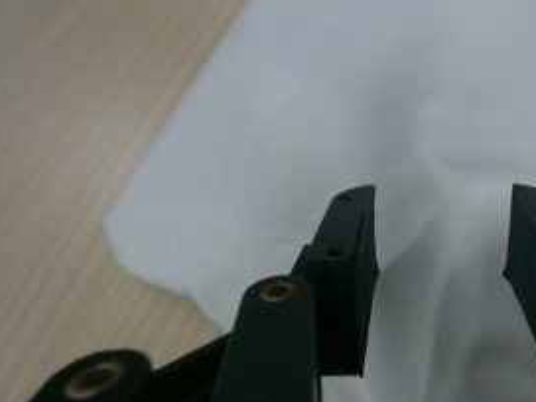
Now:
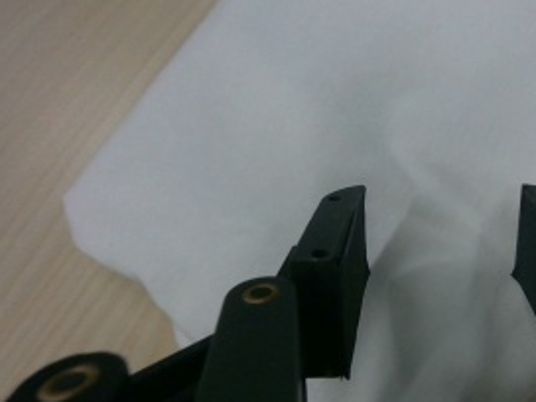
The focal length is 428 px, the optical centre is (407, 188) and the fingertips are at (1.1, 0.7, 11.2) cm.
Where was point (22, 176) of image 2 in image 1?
[55, 199]
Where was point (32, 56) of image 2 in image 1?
[50, 79]
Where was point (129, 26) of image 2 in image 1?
[147, 45]
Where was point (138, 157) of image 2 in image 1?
[178, 175]
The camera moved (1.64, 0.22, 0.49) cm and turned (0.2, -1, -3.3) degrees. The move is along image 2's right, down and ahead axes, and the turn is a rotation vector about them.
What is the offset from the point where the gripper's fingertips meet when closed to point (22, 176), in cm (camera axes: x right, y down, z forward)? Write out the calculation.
In image 1: (55, 199)
Lens distortion: small
Without the rotation = (55, 199) rotated by (-0.2, 1, 3.3) degrees = (67, 181)
Shift in x = 67 - 22 = 45 px
Pixels from centre = 67 - 407 = -340 px
Depth = (focal length * move right - pixels from centre * move ahead) / shift = (428 * 1.64 - (-340) * 0.49) / 45 = (701.92 - (-166.6)) / 45 = 868.52 / 45 = 19.3 cm
Right of the camera: about -17.6 cm
Down from the camera: about -0.6 cm
From the fingertips = (right, down, depth) - fingertips = (-17.6, -0.6, 19.3) - (1.1, 0.7, 11.2) = (-18.7, -1.3, 8.1) cm
Would the fingertips close on that exact spot? no
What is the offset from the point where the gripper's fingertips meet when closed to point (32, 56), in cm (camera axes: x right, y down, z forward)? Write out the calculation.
In image 1: (50, 79)
Lens distortion: small
Without the rotation = (50, 79) rotated by (-0.2, 1, 3.3) degrees = (69, 62)
Shift in x = 69 - 32 = 37 px
Pixels from centre = 69 - 407 = -338 px
Depth = (focal length * move right - pixels from centre * move ahead) / shift = (428 * 1.64 - (-338) * 0.49) / 37 = (701.92 - (-165.62)) / 37 = 867.54 / 37 = 23.4 cm
Right of the camera: about -20.7 cm
Down from the camera: about -7.4 cm
From the fingertips = (right, down, depth) - fingertips = (-20.7, -7.4, 23.4) - (1.1, 0.7, 11.2) = (-21.8, -8.1, 12.2) cm
Would the fingertips close on that exact spot? no
